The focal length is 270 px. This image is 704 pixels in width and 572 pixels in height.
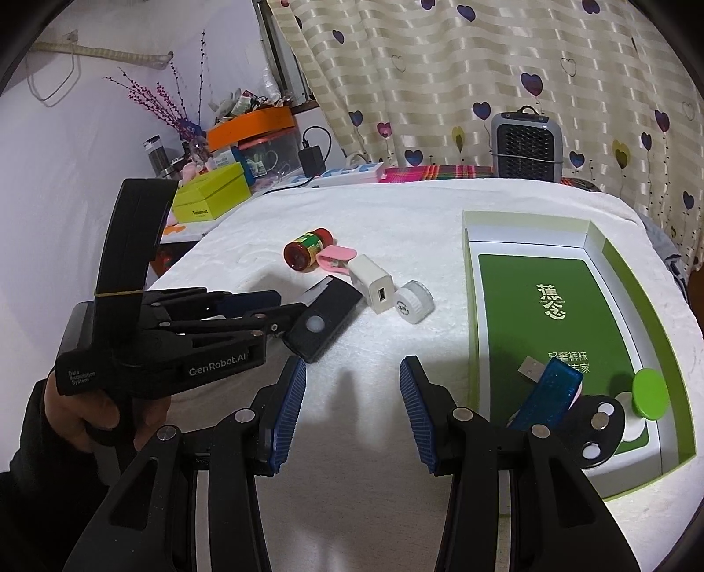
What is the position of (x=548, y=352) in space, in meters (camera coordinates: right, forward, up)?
(0.129, 0.139, -0.037)

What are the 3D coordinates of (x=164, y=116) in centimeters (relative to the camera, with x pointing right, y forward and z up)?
(-79.3, 75.3, 76.1)

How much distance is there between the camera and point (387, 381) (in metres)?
0.163

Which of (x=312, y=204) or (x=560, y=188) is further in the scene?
(x=312, y=204)

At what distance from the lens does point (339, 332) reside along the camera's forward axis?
0.677 feet

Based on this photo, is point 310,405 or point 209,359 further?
point 310,405

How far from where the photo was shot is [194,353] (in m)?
0.104

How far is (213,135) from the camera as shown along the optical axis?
2.288 ft

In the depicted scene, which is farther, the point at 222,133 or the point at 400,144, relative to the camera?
the point at 222,133

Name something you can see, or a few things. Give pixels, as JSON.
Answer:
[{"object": "green box", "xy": [625, 282]}]

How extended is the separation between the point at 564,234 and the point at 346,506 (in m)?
0.290

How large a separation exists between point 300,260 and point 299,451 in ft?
0.594

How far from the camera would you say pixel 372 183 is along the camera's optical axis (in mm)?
452

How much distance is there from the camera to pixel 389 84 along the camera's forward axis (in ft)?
1.675

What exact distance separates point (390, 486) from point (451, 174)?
52.5 centimetres

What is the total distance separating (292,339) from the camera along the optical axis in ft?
0.610

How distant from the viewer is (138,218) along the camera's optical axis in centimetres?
8.4

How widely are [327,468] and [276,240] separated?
0.297m
